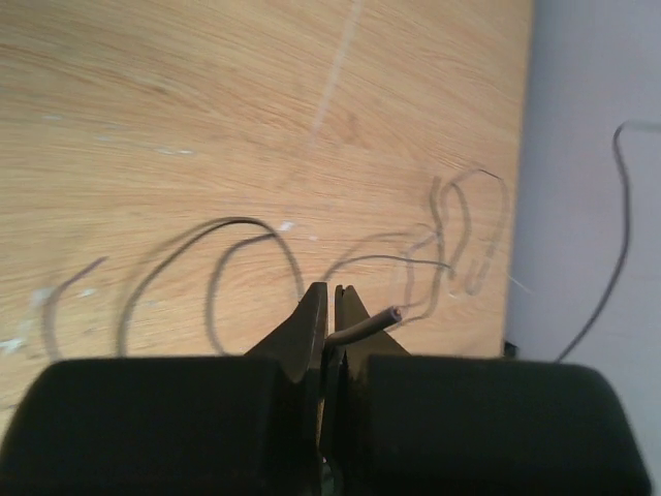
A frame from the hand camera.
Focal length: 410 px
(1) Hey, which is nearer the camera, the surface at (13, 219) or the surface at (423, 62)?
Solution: The surface at (13, 219)
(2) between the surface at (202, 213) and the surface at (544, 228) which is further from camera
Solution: The surface at (544, 228)
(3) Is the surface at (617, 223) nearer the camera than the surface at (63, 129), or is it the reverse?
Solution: The surface at (63, 129)
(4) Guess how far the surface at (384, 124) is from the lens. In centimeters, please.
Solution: 43.5 centimeters
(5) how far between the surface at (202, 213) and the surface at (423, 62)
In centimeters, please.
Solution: 33.4 centimeters
